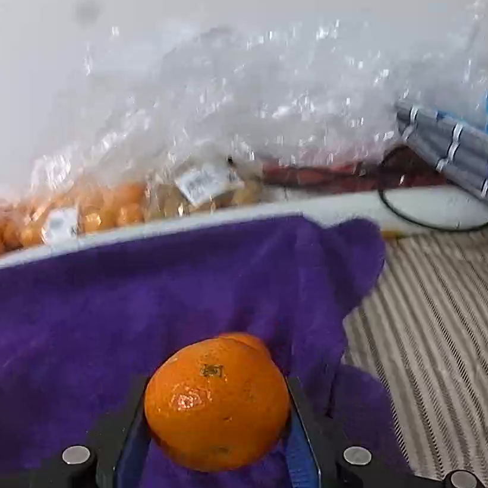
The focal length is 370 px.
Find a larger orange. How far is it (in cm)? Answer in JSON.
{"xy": [217, 402], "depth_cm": 9.0}
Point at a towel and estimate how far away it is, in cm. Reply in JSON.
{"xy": [55, 338], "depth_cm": 25.4}
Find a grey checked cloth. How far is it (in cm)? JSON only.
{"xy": [462, 158], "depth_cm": 20.9}
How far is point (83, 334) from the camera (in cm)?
25.0
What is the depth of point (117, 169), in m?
0.36
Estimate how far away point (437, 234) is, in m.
0.25
